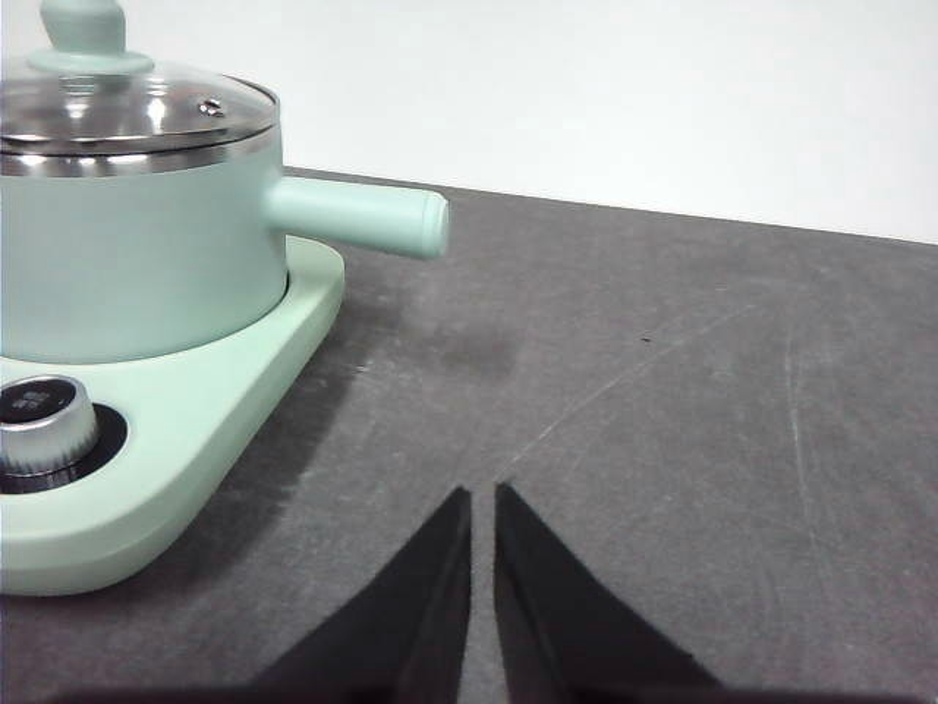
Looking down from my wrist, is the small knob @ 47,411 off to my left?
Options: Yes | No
Yes
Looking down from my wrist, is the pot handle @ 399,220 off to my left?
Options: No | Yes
Yes
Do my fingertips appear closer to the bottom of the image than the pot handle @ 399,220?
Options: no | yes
yes
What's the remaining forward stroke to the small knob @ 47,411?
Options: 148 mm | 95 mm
95 mm
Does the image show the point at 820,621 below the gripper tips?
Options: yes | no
yes
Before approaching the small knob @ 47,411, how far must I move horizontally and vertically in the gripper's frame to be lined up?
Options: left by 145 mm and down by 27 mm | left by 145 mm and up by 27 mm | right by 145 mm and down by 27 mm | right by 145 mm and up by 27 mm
left by 145 mm and down by 27 mm
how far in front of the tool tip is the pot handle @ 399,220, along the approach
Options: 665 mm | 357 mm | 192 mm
192 mm
